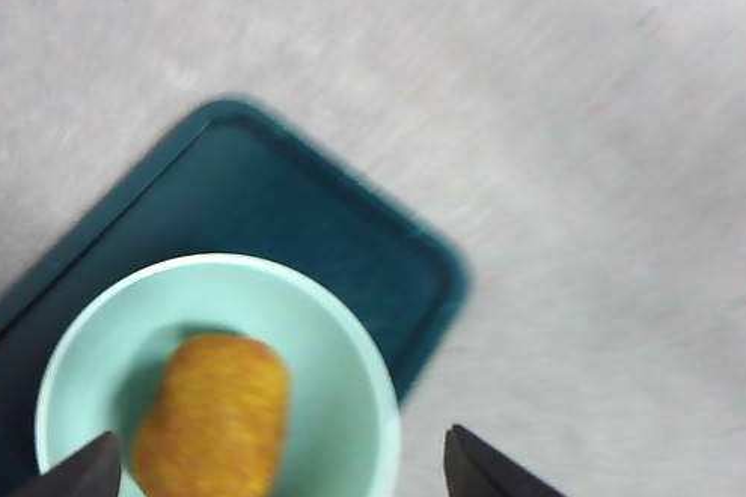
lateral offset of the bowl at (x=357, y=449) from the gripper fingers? Maybe 2.6 cm to the right.
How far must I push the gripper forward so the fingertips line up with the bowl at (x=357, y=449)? 11.3 cm or so.
